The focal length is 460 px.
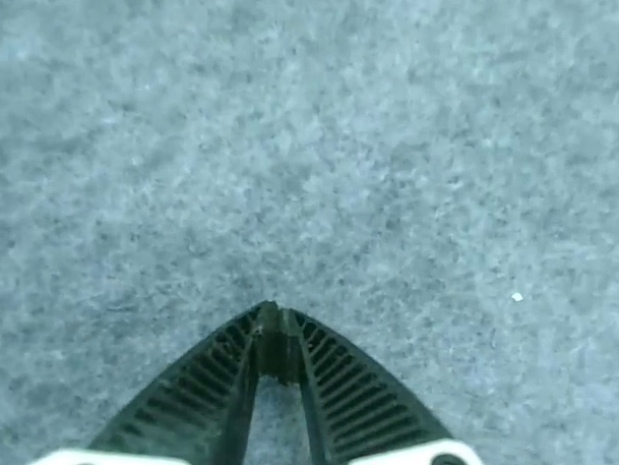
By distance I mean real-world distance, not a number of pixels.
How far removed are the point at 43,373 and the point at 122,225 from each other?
0.153 ft

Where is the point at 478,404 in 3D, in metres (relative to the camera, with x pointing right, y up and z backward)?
(0.046, -0.046, -0.124)

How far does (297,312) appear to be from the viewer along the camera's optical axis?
0.380ft

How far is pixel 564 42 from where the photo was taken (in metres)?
0.121

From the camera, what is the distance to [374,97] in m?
0.122

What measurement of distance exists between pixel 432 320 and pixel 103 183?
0.098m

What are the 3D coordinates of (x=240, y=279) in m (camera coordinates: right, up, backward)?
(-0.019, -0.013, -0.126)

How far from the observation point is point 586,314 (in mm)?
123

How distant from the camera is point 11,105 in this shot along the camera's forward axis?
0.428 ft

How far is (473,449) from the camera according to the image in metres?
0.124

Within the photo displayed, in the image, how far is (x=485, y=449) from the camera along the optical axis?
123mm

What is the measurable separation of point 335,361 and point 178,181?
6.5 cm

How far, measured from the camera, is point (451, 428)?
12.4 cm

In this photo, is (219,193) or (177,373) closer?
(177,373)

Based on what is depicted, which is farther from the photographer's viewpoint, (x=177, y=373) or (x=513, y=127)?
(x=513, y=127)

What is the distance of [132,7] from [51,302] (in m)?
0.085

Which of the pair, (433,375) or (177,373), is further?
(433,375)

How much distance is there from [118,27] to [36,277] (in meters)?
0.073

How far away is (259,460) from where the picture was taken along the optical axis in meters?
0.127

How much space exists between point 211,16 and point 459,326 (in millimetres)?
109

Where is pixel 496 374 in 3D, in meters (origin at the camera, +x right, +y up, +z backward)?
(0.050, -0.038, -0.123)
